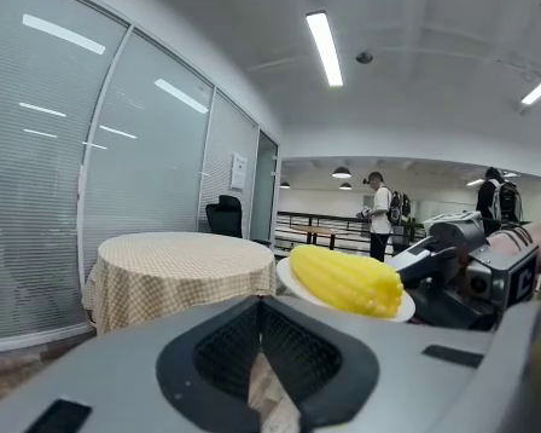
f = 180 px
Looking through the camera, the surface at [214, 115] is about 6 feet away.
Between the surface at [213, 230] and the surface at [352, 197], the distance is 12 feet.
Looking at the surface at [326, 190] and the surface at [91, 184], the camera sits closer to the surface at [91, 184].
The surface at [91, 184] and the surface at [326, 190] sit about 15 feet from each other.
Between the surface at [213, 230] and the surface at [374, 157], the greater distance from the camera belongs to the surface at [374, 157].
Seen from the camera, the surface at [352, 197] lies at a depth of 14 feet.
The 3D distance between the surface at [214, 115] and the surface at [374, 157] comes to 9 feet.
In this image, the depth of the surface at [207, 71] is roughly 5 feet.
